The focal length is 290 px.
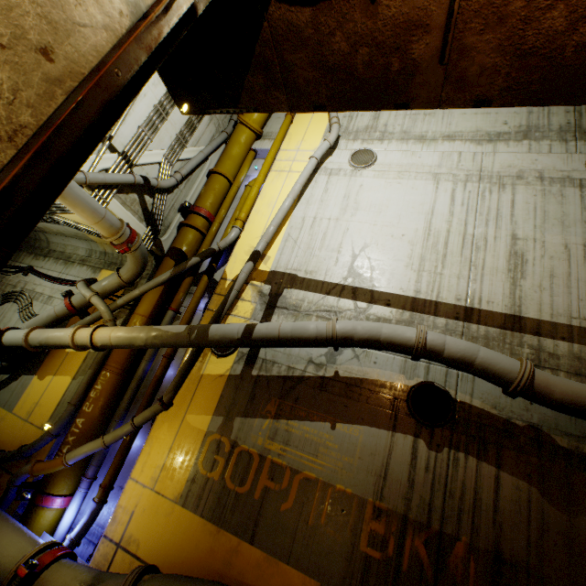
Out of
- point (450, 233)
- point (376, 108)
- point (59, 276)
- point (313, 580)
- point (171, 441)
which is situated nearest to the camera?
point (376, 108)

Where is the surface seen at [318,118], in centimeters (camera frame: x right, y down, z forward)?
(87, -601, 1010)

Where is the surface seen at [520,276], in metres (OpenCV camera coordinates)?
(4.82, -0.34, 6.21)

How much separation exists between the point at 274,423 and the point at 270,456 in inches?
23.8

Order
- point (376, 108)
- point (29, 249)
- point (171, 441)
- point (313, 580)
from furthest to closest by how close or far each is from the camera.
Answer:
point (29, 249), point (171, 441), point (313, 580), point (376, 108)

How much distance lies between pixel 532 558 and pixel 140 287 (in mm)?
9569

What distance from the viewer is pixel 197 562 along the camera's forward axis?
537 cm

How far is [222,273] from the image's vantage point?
8148mm

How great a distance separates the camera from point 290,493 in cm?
550

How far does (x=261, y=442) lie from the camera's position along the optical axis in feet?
19.7

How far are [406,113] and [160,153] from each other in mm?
7516

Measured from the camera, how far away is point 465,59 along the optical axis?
122 inches

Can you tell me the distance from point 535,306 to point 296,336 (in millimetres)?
4853

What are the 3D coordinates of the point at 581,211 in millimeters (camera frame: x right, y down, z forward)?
(6416, -1820, 6508)

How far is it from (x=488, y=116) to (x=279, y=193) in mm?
6312

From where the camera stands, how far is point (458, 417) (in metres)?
5.39

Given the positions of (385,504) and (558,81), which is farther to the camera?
(385,504)

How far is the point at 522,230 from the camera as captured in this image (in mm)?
6641

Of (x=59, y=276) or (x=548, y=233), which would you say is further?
(x=59, y=276)

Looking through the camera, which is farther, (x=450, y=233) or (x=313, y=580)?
(x=450, y=233)

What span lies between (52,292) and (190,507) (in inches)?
317

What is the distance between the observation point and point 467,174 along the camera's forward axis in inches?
301

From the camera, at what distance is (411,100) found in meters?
3.64
